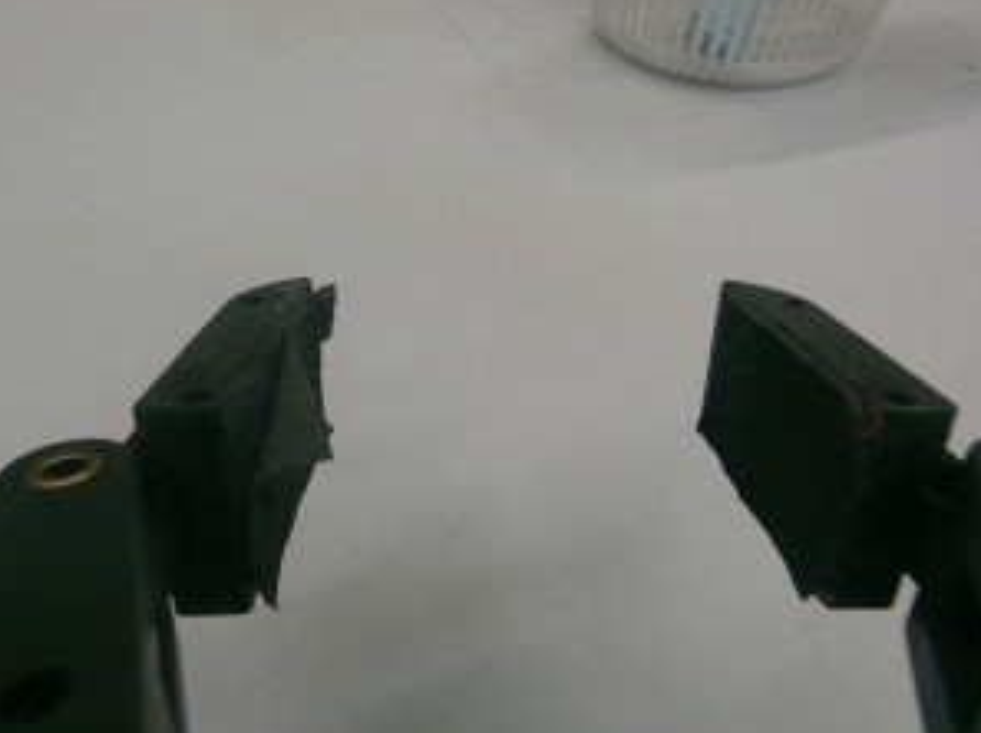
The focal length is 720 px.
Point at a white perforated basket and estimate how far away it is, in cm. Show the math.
Location: (734, 34)
Edge pixels: (602, 34), (867, 34)
Apparent size = 867 - 602 = 265 px
Real size ≈ 10.9 cm
Depth = focal length · real size / apparent size = 720 · 10.9 / 265 = 29.6 cm
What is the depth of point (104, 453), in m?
0.075
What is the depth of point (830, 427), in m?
0.082
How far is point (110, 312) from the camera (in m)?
0.186
